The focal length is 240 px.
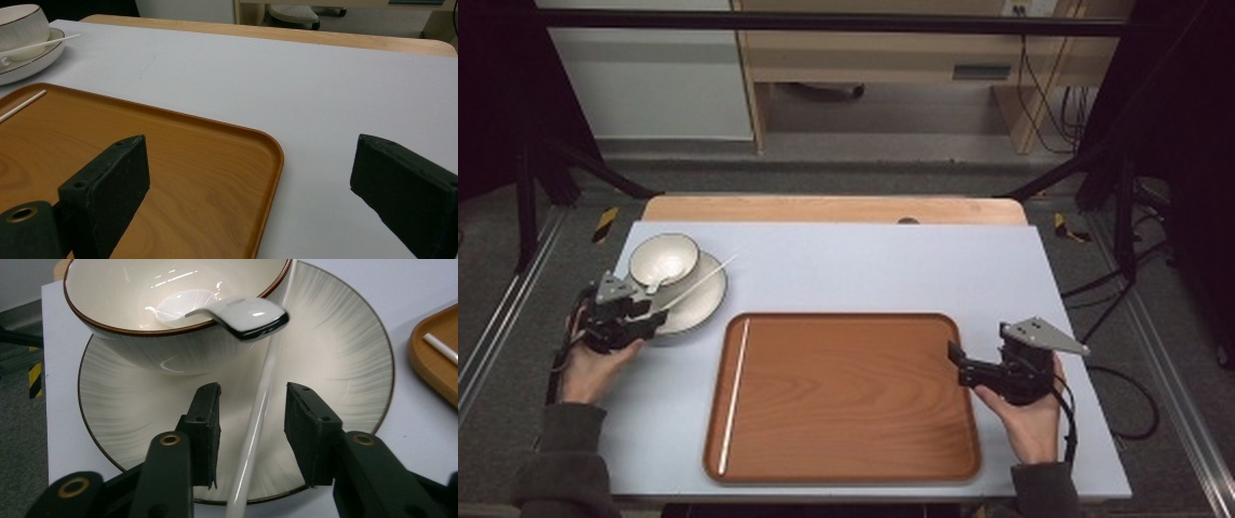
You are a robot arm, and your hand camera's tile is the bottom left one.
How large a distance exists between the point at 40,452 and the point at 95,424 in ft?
3.01

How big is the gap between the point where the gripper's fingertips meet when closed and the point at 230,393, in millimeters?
36

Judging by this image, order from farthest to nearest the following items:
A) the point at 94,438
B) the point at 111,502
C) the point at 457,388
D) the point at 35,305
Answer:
the point at 35,305
the point at 457,388
the point at 94,438
the point at 111,502

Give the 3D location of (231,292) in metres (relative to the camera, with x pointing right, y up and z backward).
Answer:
(0.002, 0.063, -0.155)

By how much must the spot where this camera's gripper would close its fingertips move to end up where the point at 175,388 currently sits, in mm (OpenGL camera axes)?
(-44, 8, -39)

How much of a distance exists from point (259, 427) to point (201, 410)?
0.117 ft

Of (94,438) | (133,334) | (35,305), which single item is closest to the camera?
(133,334)

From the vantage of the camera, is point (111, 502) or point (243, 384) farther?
point (243, 384)

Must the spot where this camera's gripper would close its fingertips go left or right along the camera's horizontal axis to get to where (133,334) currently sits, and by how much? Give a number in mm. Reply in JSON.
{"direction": "left", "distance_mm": 46}

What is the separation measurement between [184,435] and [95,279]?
0.370 ft

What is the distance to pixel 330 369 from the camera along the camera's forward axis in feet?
0.48

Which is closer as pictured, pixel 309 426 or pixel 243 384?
pixel 309 426

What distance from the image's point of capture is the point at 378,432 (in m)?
0.13

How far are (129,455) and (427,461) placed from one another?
0.15 metres

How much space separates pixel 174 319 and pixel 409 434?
154 mm

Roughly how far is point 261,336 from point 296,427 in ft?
0.13

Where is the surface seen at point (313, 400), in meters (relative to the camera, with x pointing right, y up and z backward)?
(0.029, -0.004, -0.081)

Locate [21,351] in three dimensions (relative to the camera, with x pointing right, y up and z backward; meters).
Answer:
(-0.934, 0.168, -1.044)

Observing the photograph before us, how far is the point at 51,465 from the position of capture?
0.14 metres

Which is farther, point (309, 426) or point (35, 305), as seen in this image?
point (35, 305)

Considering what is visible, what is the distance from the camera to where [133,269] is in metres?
0.14

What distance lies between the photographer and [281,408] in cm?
14.0

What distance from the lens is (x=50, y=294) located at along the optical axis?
229mm

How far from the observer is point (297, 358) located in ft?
0.51

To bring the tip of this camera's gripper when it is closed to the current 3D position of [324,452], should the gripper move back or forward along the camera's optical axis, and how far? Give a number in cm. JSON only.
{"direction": "back", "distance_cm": 4.4}

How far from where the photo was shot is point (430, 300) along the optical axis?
7.17 inches

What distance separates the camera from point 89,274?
0.416ft
